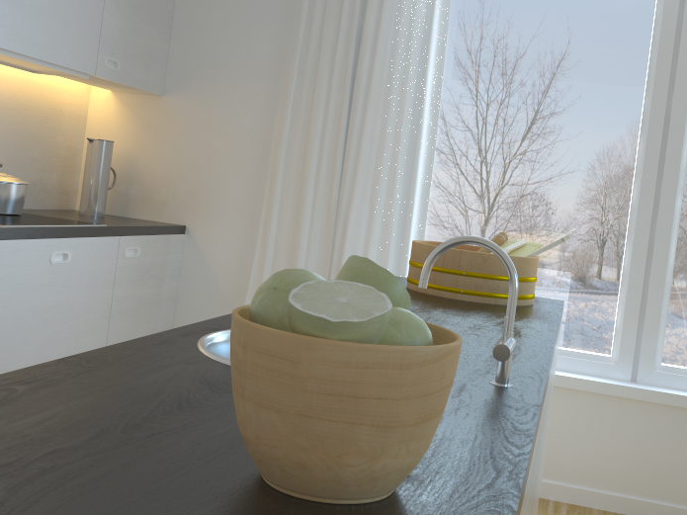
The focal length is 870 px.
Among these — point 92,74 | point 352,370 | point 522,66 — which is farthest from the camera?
point 522,66

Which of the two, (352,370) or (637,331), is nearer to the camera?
(352,370)

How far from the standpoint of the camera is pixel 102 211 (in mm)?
4119

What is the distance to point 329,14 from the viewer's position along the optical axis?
12.8 ft

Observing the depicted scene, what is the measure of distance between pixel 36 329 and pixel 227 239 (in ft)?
3.83

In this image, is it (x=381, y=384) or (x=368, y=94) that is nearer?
(x=381, y=384)

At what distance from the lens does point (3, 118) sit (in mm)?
3732

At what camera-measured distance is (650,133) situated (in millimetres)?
3679

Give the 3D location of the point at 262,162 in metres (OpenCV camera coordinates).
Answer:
(-0.38, -0.44, 4.09)

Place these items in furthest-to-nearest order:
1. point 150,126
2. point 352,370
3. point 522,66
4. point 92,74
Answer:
1. point 150,126
2. point 522,66
3. point 92,74
4. point 352,370

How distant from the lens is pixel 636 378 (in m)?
3.79

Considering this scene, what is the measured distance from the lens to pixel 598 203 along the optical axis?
149 inches

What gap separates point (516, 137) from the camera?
152 inches

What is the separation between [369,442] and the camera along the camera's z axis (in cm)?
71

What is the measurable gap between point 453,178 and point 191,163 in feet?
4.09

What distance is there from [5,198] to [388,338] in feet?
9.79

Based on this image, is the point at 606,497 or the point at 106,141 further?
the point at 106,141

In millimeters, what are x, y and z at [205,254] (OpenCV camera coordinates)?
(-652, -16, 4183)

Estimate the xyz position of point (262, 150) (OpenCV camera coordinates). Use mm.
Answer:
(-378, -500, 4089)

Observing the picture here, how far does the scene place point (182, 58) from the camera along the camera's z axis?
4.18 metres

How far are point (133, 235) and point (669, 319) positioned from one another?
2316mm

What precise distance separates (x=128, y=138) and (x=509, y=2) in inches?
75.6

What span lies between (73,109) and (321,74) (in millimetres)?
1226
